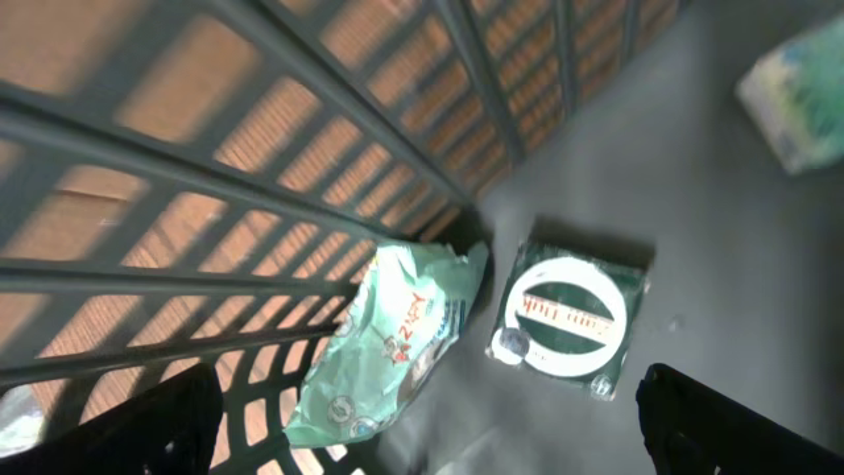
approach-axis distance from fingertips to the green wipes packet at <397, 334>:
9 centimetres.
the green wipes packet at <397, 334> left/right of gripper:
Left.
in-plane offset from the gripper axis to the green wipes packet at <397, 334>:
1 centimetre to the left / 6 centimetres down.
